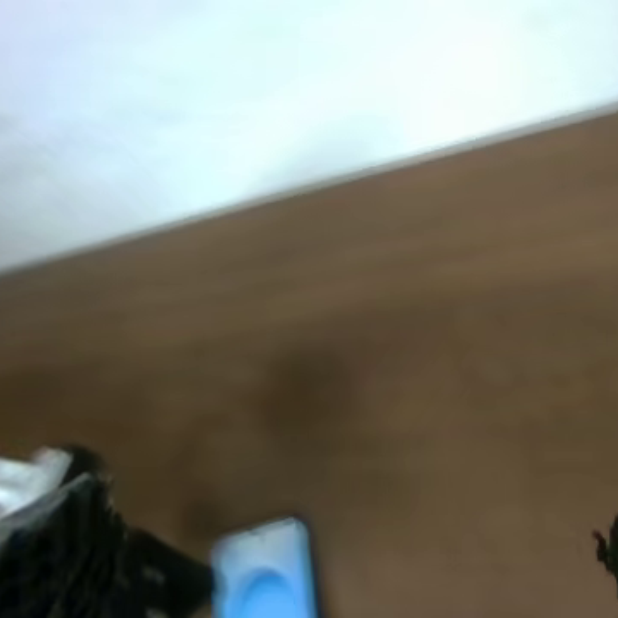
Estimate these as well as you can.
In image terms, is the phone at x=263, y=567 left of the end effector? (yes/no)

yes

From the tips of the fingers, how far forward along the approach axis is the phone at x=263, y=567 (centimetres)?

19.8 centimeters

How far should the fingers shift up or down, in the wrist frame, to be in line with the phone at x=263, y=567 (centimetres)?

down by 24.7 centimeters

